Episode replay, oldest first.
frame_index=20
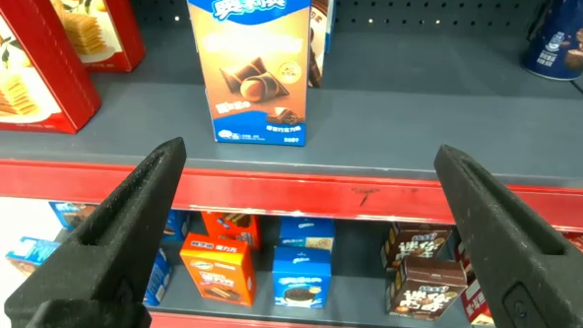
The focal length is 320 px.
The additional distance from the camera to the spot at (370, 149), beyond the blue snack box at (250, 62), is 4.4 cm.
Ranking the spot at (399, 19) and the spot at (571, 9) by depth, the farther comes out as the spot at (399, 19).
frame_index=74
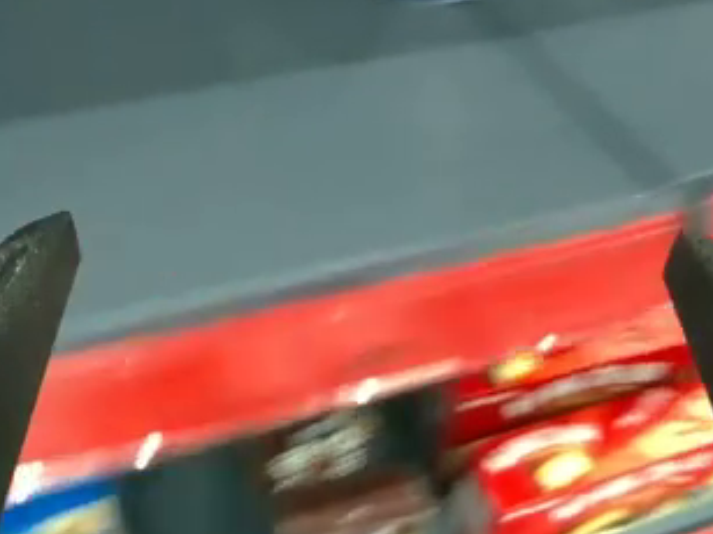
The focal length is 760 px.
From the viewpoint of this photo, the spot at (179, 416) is 24.5 cm away.
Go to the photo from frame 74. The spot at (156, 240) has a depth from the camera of 25.1 cm.
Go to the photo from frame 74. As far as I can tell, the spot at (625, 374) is 60.8 cm from the camera.
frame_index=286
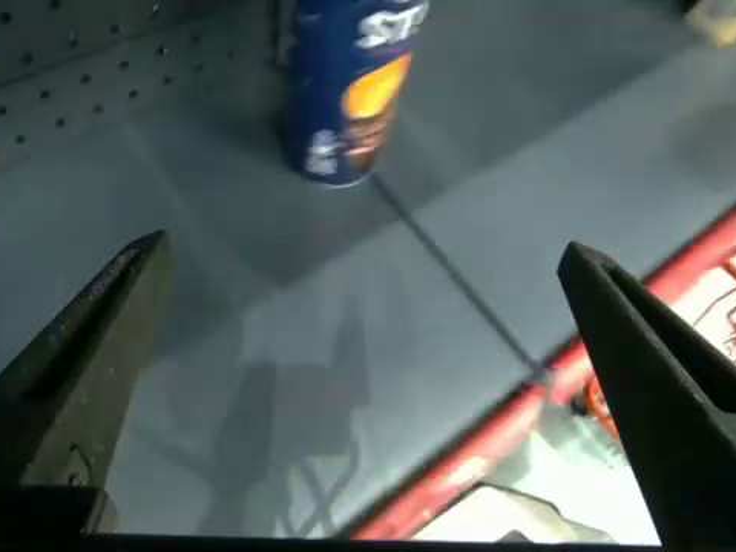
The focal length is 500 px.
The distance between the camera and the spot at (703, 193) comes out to 37.3 cm.
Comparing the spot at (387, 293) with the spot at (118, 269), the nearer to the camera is the spot at (118, 269).
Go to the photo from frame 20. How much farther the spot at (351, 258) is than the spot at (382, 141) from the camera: 32.5 cm.
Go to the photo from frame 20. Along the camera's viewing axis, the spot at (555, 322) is 6.8 cm out.
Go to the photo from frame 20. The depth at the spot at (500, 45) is 43.9 cm.
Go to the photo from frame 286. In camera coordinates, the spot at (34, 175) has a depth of 29.0 cm.
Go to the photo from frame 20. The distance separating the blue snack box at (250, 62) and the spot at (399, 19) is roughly 33.2 cm.
